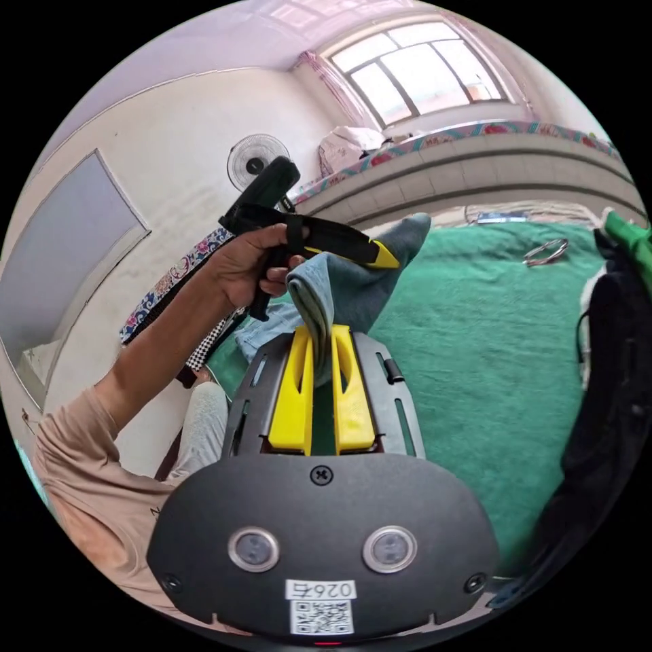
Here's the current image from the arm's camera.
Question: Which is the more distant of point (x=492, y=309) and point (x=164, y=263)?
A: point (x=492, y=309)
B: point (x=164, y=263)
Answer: B

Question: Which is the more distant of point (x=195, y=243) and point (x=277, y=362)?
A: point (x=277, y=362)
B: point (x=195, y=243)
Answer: B

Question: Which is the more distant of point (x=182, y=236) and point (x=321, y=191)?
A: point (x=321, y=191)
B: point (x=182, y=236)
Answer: A

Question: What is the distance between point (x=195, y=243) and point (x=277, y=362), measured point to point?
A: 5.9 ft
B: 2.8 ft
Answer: A

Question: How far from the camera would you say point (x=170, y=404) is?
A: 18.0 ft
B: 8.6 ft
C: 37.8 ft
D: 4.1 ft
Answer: D

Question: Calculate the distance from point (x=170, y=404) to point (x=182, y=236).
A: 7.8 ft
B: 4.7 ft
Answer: B

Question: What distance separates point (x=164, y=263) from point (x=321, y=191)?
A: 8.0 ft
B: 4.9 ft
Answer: B

